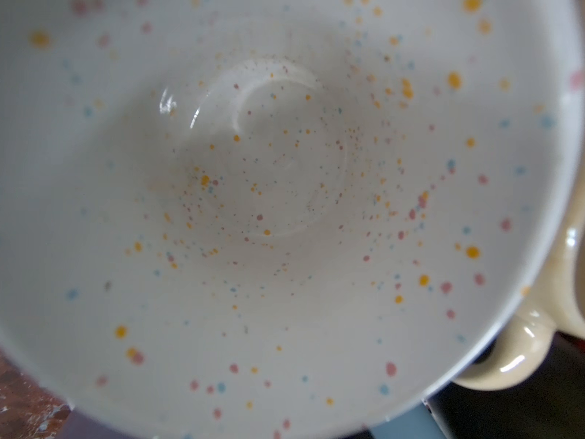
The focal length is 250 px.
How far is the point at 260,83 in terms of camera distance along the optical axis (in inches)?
3.85

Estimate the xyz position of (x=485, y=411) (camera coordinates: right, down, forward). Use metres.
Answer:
(0.084, 0.078, 0.107)

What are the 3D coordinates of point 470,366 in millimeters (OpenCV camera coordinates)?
(67, 52, 92)

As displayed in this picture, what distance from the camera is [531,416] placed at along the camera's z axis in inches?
3.76

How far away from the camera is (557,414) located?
0.09 m

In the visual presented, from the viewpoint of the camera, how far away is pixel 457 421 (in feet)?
0.37

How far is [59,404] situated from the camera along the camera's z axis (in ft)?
0.52

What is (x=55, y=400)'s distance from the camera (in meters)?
0.16

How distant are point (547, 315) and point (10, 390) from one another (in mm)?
264

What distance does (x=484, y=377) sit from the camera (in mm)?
88

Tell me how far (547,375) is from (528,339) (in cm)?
4.2

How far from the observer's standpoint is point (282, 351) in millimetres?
75

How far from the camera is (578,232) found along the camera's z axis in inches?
1.97

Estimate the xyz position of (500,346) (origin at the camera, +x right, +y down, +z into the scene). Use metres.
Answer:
(0.072, 0.041, 0.084)
